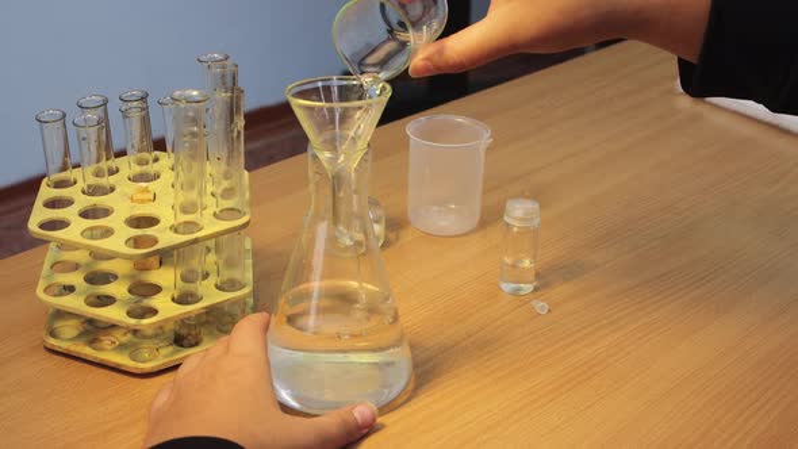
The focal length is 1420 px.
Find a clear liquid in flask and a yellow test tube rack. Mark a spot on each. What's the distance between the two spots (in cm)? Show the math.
Clear liquid in flask: at (337, 348), depth ≈ 92.3 cm
Yellow test tube rack: at (131, 273), depth ≈ 101.8 cm
Offset in the image plane ≈ 15.8 cm
Depth offset = 101.8 - 92.3 = 9.5 cm
Straight-line distance = √(offset in the image plane² + depth offset²) = √(15.8² + 9.5²) = 18.4 cm
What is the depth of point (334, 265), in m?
0.932
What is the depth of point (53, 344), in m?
0.984
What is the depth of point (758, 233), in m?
1.155
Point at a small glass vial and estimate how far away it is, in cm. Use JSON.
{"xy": [520, 246], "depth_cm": 109.2}
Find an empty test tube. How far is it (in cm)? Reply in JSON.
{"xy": [190, 192], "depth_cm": 100.1}
